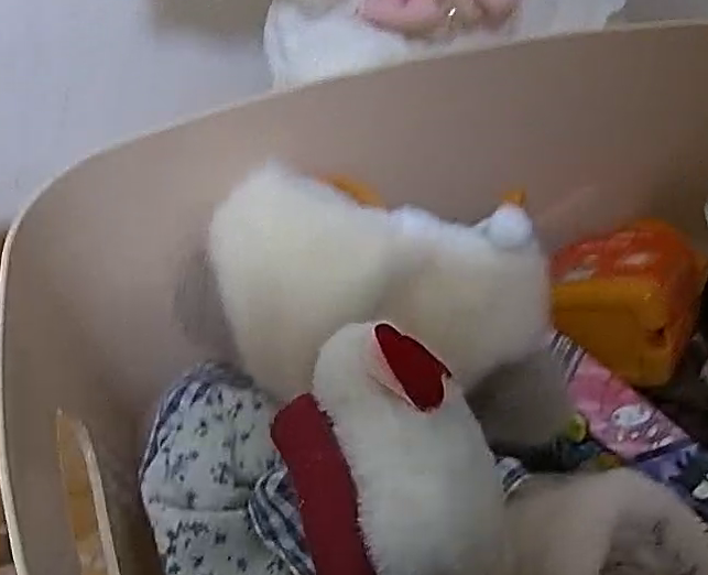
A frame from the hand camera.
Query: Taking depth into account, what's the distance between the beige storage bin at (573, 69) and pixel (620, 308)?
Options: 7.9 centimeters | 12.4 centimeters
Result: 7.9 centimeters
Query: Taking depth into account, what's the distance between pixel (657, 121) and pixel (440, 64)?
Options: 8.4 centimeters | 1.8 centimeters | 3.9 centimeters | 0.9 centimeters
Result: 8.4 centimeters
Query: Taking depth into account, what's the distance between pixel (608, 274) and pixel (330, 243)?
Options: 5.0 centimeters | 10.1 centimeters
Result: 10.1 centimeters
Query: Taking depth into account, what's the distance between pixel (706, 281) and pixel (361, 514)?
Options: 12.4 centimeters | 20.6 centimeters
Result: 20.6 centimeters
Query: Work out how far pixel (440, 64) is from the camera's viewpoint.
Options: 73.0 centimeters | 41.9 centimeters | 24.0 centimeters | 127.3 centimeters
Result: 24.0 centimeters
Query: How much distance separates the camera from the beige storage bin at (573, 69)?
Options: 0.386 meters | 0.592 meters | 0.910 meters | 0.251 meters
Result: 0.251 meters
